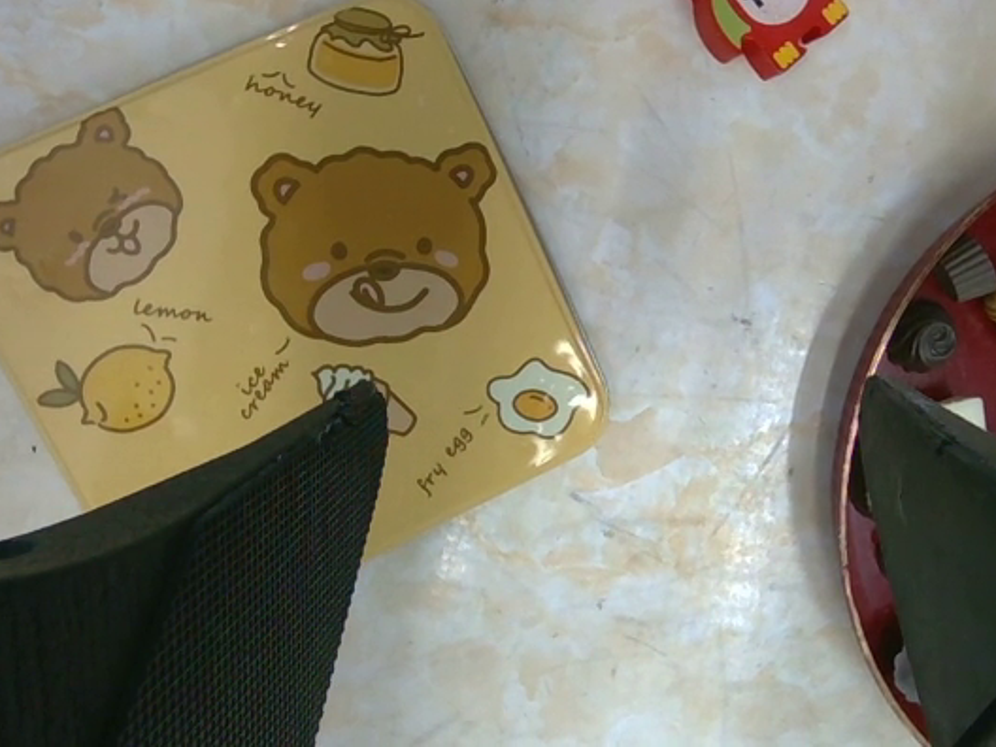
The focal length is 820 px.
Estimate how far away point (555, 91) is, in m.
0.305
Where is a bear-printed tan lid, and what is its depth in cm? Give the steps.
Pixel: (251, 246)
Opposite edges: (37, 420), (520, 202)
Apparent size = √((520 − 37)² + (420 − 202)²) = 530 px
True size ≈ 18.0 cm
Depth = focal length × true size / apparent size = 820 × 18.0 / 530 = 27.8 cm
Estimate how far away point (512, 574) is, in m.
0.321
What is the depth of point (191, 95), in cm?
27.1
